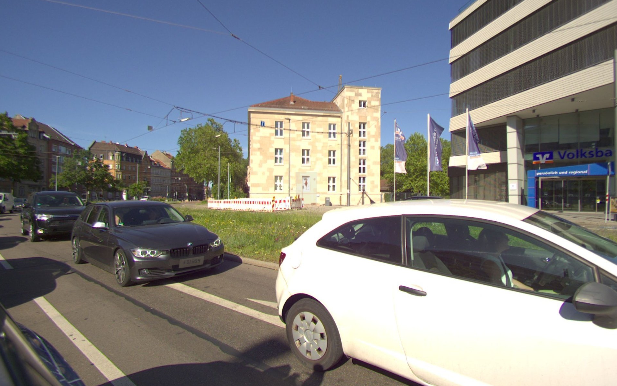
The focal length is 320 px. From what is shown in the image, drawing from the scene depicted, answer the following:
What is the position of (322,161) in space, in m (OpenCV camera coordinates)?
(1.92, -4.13, 43.19)

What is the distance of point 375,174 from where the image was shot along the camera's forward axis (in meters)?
42.9

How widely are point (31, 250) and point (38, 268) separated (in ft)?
10.4

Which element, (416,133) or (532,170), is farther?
(416,133)

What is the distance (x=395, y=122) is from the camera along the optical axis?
24734 mm

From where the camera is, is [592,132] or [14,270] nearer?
[14,270]

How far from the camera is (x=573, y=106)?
84.1 ft

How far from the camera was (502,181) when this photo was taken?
3199 cm

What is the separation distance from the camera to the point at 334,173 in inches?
1712

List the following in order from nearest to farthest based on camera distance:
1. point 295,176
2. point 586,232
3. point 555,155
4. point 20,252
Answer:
point 586,232 → point 20,252 → point 555,155 → point 295,176

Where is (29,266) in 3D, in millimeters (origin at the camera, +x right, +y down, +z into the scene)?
(-6152, 1570, 7026)

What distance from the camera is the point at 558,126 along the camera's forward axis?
92.5 ft

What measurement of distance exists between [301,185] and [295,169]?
7.38 feet

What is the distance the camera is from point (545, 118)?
1141 inches

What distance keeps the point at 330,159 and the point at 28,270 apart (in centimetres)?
3844

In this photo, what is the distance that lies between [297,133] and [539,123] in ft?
85.2

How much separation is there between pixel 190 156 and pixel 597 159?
60.1 metres

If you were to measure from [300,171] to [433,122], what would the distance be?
71.8 feet

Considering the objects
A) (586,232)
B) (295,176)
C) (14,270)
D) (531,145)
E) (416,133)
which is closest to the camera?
(586,232)

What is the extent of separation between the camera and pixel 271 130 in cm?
4196

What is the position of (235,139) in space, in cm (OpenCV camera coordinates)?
(-1587, -1112, 6944)

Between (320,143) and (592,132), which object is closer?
(592,132)

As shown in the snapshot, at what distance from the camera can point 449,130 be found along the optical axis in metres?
35.3
